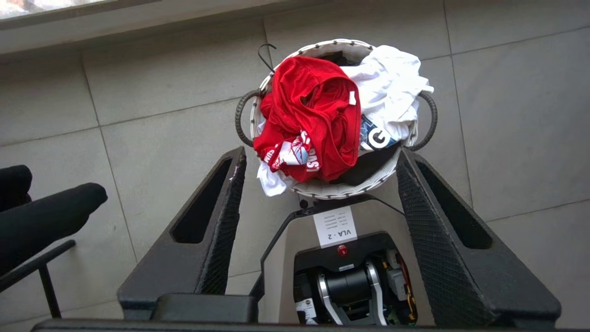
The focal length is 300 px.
<question>What's the length of the vector from pixel <209, 104> to the garment near <314, 119>?</question>
<answer>0.560 metres</answer>
<question>Tell me the distance from the viewpoint to the white shirt near <392, 83>.</question>
<answer>0.663 metres</answer>
<question>Estimate how far from the lens pixel <498, 93> is.</question>
<answer>1.047 metres</answer>
